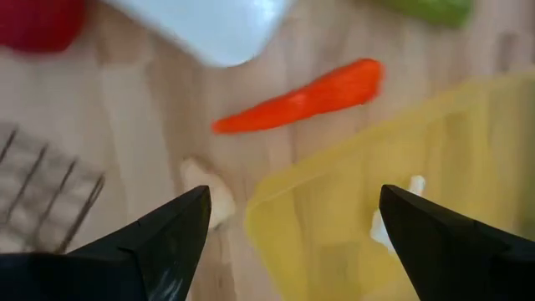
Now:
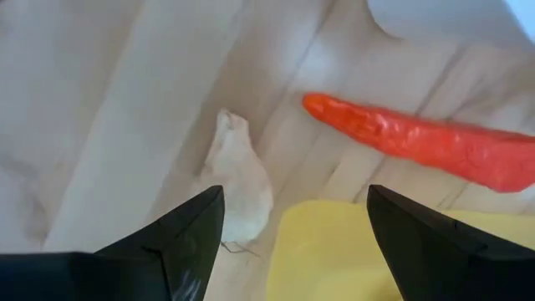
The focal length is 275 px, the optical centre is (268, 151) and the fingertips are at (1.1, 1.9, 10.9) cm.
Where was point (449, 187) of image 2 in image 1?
[353, 115]
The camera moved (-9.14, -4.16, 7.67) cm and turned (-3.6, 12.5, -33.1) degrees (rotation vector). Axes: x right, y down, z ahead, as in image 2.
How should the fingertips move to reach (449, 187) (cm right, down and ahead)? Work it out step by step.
Match in image 1: (353, 115)
Lens distortion: small
Without the rotation = (353, 115) rotated by (3.6, -12.5, 33.1) degrees = (304, 134)
Parallax in x = 304 − 449 = -145 px
Pixels from centre = 304 − 268 = 36 px
Depth = (focal length × move right − pixels from centre × move ahead) ÷ parallax = (275 × (-9.14) − 36 × 7.67) ÷ (-145) = (-2513.5 − 276.12) ÷ (-145) = -2789.62 ÷ (-145) = 19.2 cm
Right of the camera ≈ 12.8 cm
Down from the camera ≈ 2.6 cm
From the fingertips = (right, down, depth) − fingertips = (12.8, 2.6, 19.2) − (1.1, 1.9, 10.9) = (11.7, 0.7, 8.3) cm
Is that point where the fingertips would close? no
